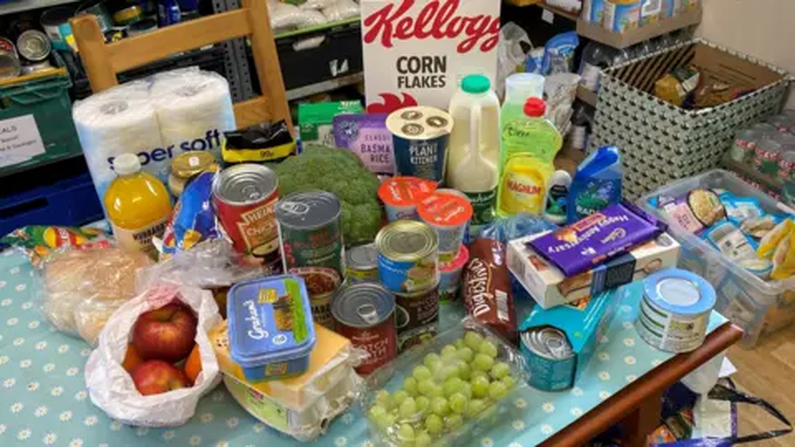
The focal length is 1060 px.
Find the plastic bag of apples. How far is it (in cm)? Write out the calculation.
Pixel: (156, 358)
Opposite edges: (116, 419), (199, 288)
Size in the image = √((199 - 116)² + (419 - 288)²) = 155 px
True size ≈ 16.6 cm
Depth = focal length × true size / size in the image = 1060 × 16.6 / 155 = 113.5 cm
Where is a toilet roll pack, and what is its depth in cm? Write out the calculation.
Pixel: (154, 121)
Opposite edges: (80, 143), (231, 98)
Size in the image = √((231 - 80)² + (143 - 98)²) = 158 px
True size ≈ 19.8 cm
Depth = focal length × true size / size in the image = 1060 × 19.8 / 158 = 132.8 cm
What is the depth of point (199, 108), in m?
1.338
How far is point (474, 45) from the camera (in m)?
1.379
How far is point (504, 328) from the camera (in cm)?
118.6
